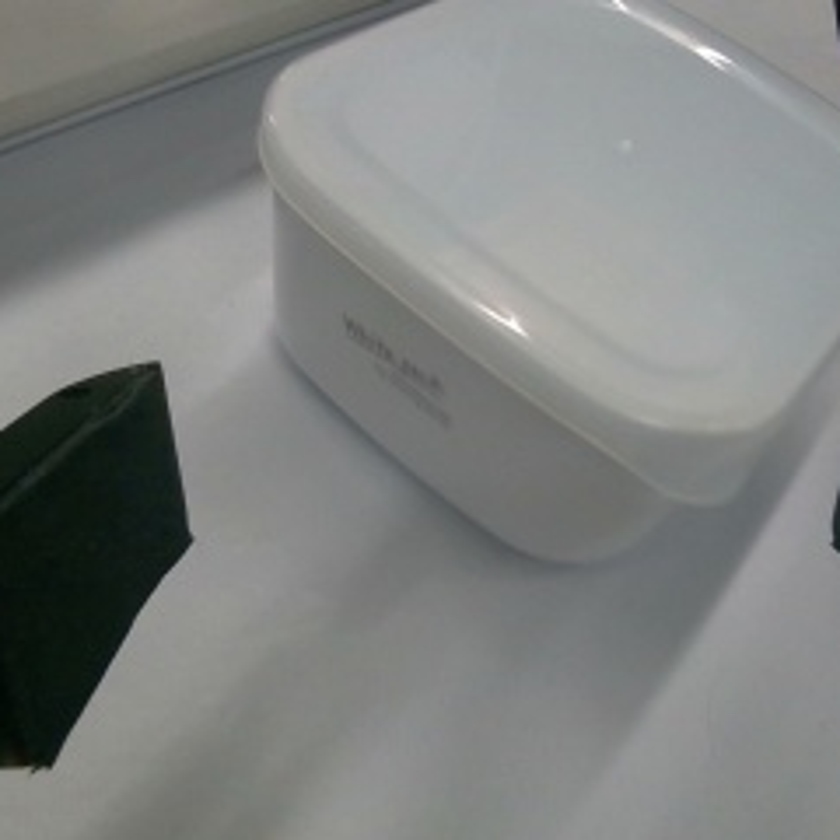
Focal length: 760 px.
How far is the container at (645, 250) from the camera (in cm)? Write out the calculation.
Physical span ≈ 10.8 cm
Edges: (291, 67), (788, 406)
Span in pixels = √((788 − 291)² + (406 − 67)²) = 602 px
Depth = focal length × physical span / span in pixels = 760 × 10.8 / 602 = 13.6 cm
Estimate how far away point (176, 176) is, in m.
0.213
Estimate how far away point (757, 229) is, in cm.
14.9
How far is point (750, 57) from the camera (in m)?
0.182
